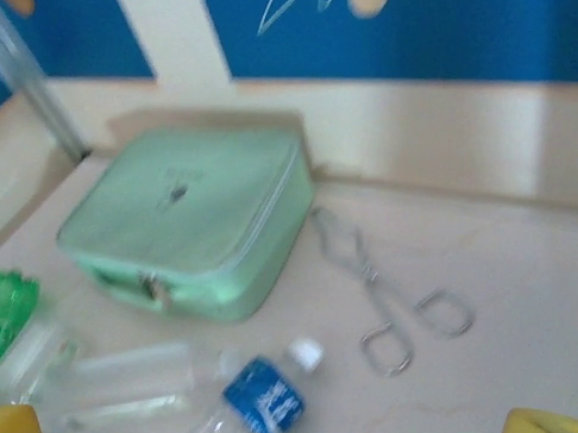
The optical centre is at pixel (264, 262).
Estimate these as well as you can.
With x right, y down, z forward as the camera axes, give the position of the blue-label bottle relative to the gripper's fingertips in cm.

(-0.8, 8.4, 27.4)

